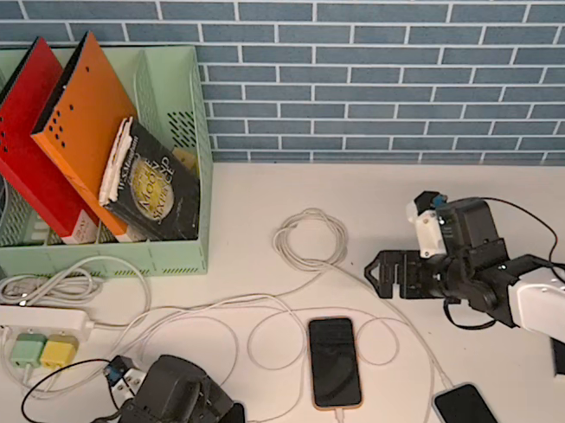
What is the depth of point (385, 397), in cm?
93.0
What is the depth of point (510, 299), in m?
0.68
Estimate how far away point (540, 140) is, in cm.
123.7
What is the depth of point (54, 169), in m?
0.89
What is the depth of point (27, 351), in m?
0.95
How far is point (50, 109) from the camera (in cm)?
87.3
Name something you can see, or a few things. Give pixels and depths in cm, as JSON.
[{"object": "phone with pink case", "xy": [333, 346], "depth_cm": 96.6}, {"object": "black phone dark case", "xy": [467, 419], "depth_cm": 90.7}, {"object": "mint green perforated basket", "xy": [161, 88], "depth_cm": 107.4}, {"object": "orange folder", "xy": [73, 129], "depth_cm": 88.9}, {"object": "red folder", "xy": [5, 136], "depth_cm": 87.5}, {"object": "Moon and Sixpence book", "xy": [149, 188], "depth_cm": 99.5}]
